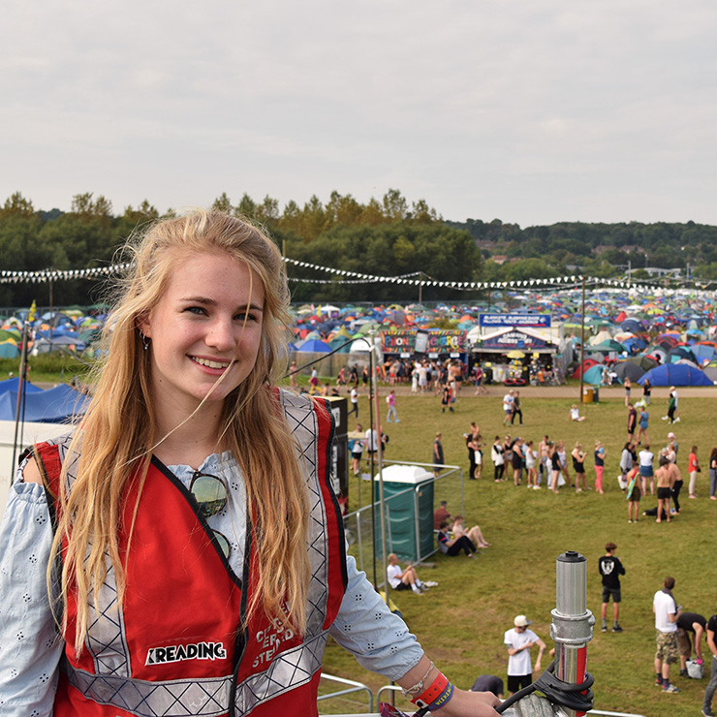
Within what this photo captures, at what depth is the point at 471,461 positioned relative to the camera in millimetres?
18969

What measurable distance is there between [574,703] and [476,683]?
6484 millimetres

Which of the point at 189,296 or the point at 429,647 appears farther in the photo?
the point at 429,647

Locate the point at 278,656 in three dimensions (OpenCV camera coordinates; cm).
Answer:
(-14, 54, 146)

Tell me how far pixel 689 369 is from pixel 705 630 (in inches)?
958

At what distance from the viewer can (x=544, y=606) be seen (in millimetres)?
11281

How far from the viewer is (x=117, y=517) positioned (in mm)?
1368

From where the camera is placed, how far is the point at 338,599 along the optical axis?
155cm

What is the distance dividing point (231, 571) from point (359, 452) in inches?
680

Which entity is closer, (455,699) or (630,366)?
(455,699)

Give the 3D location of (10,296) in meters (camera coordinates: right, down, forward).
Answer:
(-25.38, -4.55, 58.66)

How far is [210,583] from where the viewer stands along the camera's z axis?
4.50ft

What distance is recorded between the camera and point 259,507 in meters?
1.47

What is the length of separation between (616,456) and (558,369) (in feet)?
43.7

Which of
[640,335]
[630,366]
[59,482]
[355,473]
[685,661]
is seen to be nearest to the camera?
[59,482]

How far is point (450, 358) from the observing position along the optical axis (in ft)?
108

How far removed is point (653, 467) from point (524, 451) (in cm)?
293

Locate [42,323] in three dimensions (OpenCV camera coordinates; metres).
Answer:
(-17.79, -1.99, 45.28)

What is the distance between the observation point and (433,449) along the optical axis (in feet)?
66.3

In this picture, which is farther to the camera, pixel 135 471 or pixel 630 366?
pixel 630 366

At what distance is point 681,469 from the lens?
62.4ft

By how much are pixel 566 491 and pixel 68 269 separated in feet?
172

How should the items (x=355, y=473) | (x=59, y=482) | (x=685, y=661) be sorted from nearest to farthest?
(x=59, y=482) < (x=685, y=661) < (x=355, y=473)
